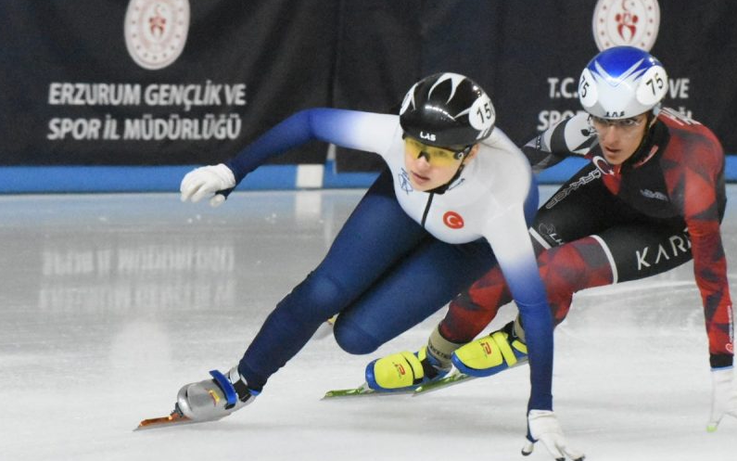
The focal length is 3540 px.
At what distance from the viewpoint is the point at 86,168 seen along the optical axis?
69.3 ft

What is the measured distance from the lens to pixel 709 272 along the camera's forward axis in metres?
10.5

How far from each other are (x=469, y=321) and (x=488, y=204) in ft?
4.69

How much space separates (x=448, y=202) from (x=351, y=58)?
12.2 meters

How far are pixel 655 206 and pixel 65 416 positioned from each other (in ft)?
6.69

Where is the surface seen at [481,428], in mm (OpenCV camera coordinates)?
(343, 601, 10708)

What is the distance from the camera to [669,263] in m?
11.4

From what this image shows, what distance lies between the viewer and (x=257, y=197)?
2132 centimetres

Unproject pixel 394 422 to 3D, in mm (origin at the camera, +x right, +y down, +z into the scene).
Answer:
(79, 586, 10788)

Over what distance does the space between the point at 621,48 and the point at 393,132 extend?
90 cm

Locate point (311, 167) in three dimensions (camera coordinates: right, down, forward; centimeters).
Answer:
(-36, -40, 2240)

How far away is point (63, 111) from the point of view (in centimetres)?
2053

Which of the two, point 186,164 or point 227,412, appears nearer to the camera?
point 227,412

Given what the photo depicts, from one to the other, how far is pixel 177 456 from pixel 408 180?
1.12m

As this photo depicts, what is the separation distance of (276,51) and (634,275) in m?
10.7

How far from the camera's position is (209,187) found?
31.6 feet

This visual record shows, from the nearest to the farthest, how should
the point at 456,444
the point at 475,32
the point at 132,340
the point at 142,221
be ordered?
the point at 456,444, the point at 132,340, the point at 142,221, the point at 475,32

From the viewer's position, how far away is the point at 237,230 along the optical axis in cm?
1843

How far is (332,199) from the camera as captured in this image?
21410 millimetres

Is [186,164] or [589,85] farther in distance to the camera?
[186,164]

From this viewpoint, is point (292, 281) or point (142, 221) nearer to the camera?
point (292, 281)

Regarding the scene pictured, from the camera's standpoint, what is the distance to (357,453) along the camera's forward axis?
32.6 feet

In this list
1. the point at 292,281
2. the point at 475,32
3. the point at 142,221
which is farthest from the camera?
the point at 475,32
